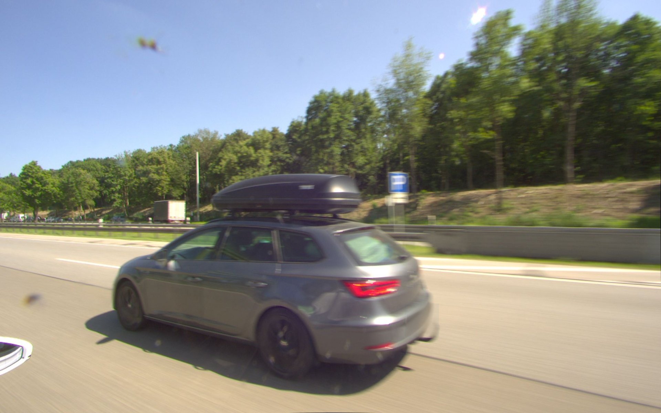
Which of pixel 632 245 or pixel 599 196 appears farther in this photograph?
pixel 599 196

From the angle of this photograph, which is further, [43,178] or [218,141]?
[218,141]

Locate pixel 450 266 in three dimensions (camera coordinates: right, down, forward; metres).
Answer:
(3.36, 1.45, 9.52)

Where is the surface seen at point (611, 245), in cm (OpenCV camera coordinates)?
(800, 90, 963)

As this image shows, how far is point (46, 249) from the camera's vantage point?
15.1 metres

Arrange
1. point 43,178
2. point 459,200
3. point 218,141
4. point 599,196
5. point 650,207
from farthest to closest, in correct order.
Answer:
point 218,141
point 43,178
point 459,200
point 599,196
point 650,207

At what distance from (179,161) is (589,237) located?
8230cm

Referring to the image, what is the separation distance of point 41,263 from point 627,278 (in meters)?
15.9

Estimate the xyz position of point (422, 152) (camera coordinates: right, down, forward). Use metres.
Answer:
(15.55, -9.71, 57.19)

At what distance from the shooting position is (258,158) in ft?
158

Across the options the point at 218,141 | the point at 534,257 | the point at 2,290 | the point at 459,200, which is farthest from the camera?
the point at 218,141

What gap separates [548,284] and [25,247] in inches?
821

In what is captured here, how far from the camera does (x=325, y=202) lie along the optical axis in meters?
3.26

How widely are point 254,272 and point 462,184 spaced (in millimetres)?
45951

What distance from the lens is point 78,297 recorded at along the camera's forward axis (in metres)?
6.09

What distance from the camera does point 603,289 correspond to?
6.60 meters

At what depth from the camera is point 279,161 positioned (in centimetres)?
5411

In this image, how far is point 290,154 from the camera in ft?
163

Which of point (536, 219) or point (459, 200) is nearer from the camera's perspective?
point (536, 219)

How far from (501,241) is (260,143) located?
41.9m

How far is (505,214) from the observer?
26265 mm

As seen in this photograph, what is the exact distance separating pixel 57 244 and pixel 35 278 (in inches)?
479

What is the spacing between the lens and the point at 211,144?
77.2m
